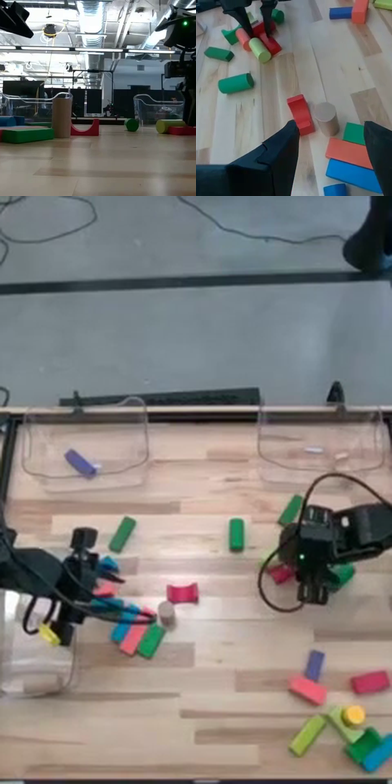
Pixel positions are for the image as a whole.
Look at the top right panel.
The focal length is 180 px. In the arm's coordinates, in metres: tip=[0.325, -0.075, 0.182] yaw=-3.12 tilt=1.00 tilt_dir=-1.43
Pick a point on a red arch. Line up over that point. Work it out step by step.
Red arch: pixel (301, 113)
Spot straight below the gripper: (346, 183)
Offset right in the picture ≈ -0.063 m
Offset up in the picture ≈ 0.112 m
Picture right, in the arm's axes = (cos(yaw), sin(yaw)) = (cos(-3.12), sin(-3.12)) = (-1.000, -0.022)
Picture up, in the arm's axes = (-sin(yaw), cos(yaw)) = (0.022, -1.000)
Move = offset right × picture right + offset up × picture up = -0.063 × (-1.000, -0.022) + 0.112 × (0.022, -1.000) = (0.065, -0.111) m
Target = tip + move = (0.325, -0.075) + (0.065, -0.111) = (0.390, -0.186) m
Length of the move = √(0.065² + (-0.111)²) = 0.129 m
Lined up before the move (within 0.02 m)? 0.129 ≥ 0.02, so no
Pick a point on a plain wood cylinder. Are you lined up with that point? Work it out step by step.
Plain wood cylinder: pixel (325, 118)
Spot straight below the gripper: (346, 183)
Offset right in the picture ≈ -0.017 m
Offset up in the picture ≈ 0.071 m
Picture right, in the arm's axes = (cos(yaw), sin(yaw)) = (cos(-3.12), sin(-3.12)) = (-1.000, -0.022)
Picture up, in the arm's axes = (-sin(yaw), cos(yaw)) = (0.022, -1.000)
Move = offset right × picture right + offset up × picture up = -0.017 × (-1.000, -0.022) + 0.071 × (0.022, -1.000) = (0.019, -0.071) m
Target = tip + move = (0.325, -0.075) + (0.019, -0.071) = (0.344, -0.146) m
Length of the move = √(0.019² + (-0.071)²) = 0.073 m
Lined up (within 0.02 m)? 0.073 ≥ 0.02, so no
